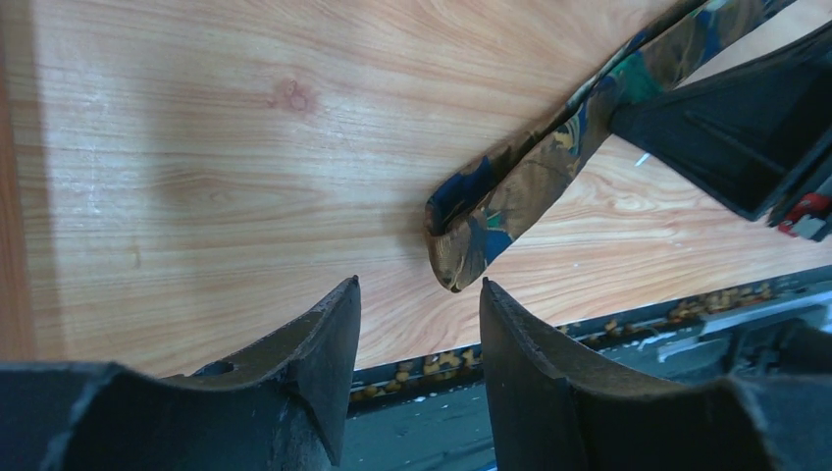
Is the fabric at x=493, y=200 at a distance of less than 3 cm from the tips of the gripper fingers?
No
